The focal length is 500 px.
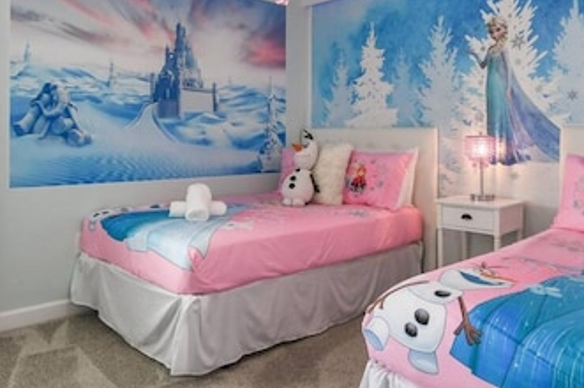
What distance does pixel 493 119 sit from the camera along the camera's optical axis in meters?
3.21

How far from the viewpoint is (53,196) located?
3244 mm

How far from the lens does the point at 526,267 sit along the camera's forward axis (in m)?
1.85

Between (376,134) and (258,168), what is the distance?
103cm

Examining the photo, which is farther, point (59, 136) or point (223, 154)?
point (223, 154)

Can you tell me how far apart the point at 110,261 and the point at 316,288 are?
1.18m

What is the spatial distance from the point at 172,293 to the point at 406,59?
2.35 meters

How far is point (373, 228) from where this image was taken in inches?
124

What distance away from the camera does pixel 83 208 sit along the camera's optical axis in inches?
132

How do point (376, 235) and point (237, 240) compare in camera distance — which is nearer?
point (237, 240)

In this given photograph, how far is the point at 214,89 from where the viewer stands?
3.87 meters

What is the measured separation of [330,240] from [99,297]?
1.39m

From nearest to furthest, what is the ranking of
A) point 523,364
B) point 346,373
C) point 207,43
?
point 523,364, point 346,373, point 207,43

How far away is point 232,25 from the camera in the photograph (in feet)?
12.8

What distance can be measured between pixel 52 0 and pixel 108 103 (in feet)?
2.31

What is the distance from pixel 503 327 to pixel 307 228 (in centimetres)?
155

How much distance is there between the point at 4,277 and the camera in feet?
10.2

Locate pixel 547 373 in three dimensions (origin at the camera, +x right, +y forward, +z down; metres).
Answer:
(0.63, 1.24, 0.43)

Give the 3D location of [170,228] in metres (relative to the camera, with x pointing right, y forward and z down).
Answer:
(-0.62, 2.69, 0.16)

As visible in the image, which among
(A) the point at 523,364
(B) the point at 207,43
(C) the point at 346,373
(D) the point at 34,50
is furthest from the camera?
(B) the point at 207,43

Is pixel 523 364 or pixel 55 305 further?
pixel 55 305

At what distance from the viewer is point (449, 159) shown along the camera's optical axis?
3489 millimetres

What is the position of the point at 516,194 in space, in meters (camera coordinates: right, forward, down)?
(1.45, 3.15, 0.00)
